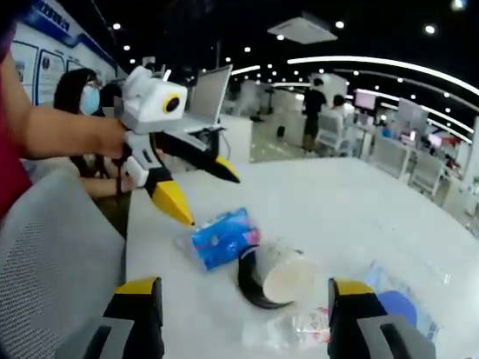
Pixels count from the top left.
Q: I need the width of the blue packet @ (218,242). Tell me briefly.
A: 3.0 inches, roughly.
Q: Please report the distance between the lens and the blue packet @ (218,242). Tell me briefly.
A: It's about 12.1 inches away.
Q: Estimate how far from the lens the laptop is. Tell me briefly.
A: 26.6 inches, roughly.
